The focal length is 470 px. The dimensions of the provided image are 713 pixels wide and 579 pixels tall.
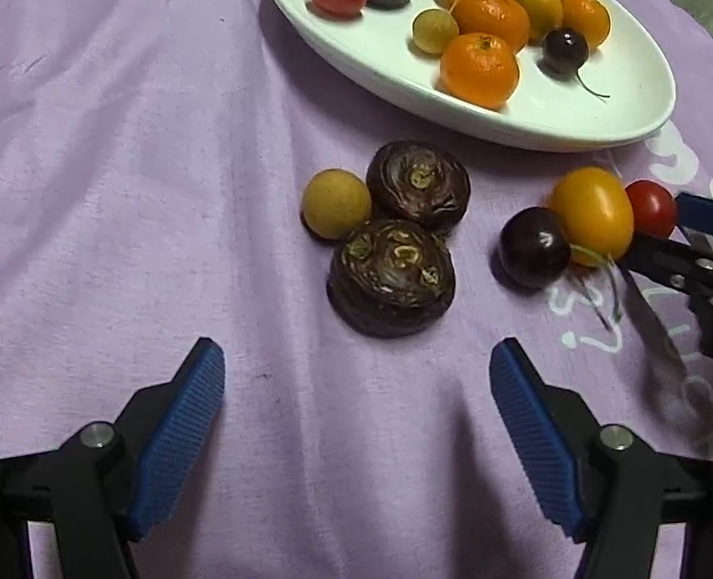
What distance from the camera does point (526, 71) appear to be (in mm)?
231

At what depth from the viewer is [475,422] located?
0.468 feet

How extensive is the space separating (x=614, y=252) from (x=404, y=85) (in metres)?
0.10

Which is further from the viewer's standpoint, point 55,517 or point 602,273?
point 602,273

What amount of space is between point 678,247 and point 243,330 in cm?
16.0

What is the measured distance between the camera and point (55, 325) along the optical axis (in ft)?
0.42

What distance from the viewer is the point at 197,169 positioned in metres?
0.17

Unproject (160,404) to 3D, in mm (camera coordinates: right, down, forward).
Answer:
(-40, 25, 89)

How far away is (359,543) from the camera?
0.387 ft

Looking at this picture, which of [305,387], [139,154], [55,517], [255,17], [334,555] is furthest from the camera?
[255,17]

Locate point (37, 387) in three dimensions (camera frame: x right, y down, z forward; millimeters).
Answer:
(-99, 34, 119)

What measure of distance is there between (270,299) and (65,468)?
9.1 centimetres

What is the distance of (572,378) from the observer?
156 mm

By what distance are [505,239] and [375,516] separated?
104mm

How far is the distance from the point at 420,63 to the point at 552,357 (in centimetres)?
15.5

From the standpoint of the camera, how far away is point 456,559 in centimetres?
11.9

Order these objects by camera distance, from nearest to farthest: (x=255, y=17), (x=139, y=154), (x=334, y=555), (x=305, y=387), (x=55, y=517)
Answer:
(x=55, y=517) < (x=334, y=555) < (x=305, y=387) < (x=139, y=154) < (x=255, y=17)

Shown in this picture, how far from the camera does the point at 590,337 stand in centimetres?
16.5

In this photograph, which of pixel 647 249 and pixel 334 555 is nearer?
pixel 334 555

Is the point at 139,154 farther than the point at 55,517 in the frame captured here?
Yes

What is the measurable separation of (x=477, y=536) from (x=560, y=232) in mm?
108

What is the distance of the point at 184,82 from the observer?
0.622ft

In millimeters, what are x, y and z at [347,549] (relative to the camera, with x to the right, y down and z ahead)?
(-2, 74, 117)
